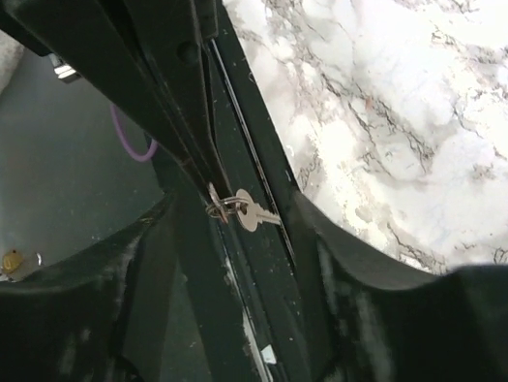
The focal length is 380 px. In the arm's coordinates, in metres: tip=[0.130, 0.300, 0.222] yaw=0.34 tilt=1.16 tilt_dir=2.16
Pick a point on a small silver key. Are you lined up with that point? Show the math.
Small silver key: pixel (251, 214)
Going straight down, the gripper lands at: (364, 220)
Offset right in the picture ≈ -0.010 m
Offset up in the picture ≈ -0.003 m
Picture right, in the arm's axes = (cos(yaw), sin(yaw)) = (cos(0.34), sin(0.34)) = (0.943, 0.333)
Picture up, in the arm's axes = (-sin(yaw), cos(yaw)) = (-0.333, 0.943)
Move = offset right · picture right + offset up · picture up = -0.010 · (0.943, 0.333) + (-0.003) · (-0.333, 0.943) = (-0.008, -0.006) m
New position = tip + move = (0.130, 0.300) + (-0.008, -0.006) = (0.122, 0.294) m
Length of the move = √((-0.008)² + (-0.006)²) = 0.010 m
Lined up (within 0.02 m)? 0.010 < 0.02, so yes
